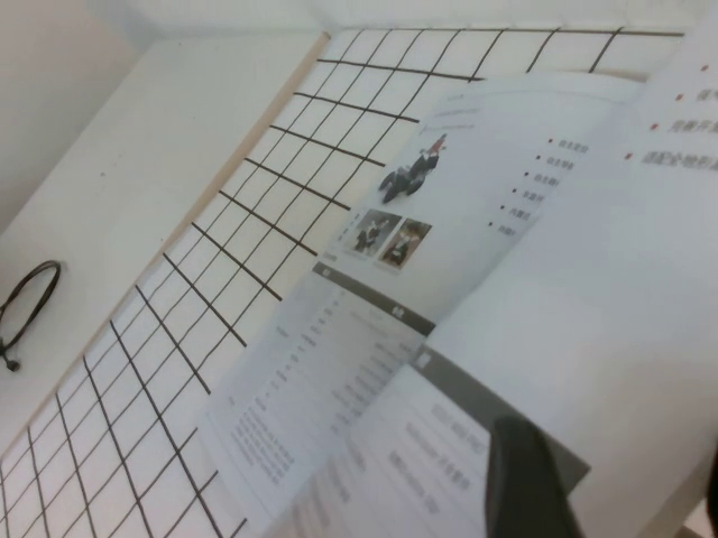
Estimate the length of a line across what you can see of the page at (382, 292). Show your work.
Real size ≈ 29.8 cm
Opposite edges: (228, 486), (555, 75)
Size in the image = √((555 - 228)² + (486 - 75)²) = 525 px
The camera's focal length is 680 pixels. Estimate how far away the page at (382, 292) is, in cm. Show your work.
Depth = focal length · real size / size in the image = 680 · 29.8 / 525 = 38.6 cm
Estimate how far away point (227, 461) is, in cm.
41.0
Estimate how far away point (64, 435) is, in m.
0.58
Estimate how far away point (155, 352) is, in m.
0.56
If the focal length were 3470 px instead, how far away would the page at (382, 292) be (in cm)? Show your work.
Depth = focal length · real size / size in the image = 3470 · 29.8 / 525 = 197.0 cm
